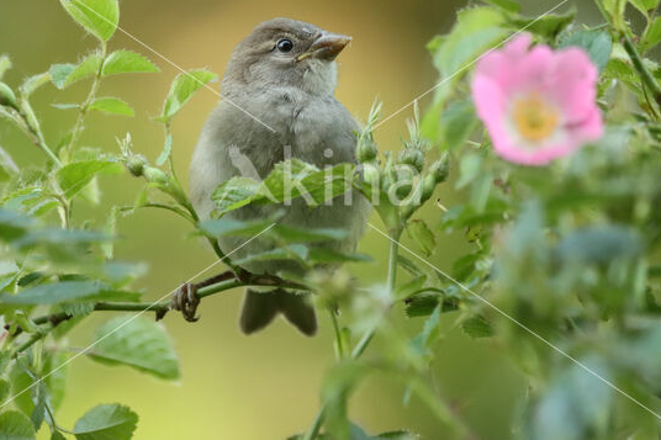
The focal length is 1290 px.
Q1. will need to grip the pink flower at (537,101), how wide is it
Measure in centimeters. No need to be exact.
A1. about 5 cm

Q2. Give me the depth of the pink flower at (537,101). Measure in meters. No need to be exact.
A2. about 0.44 m

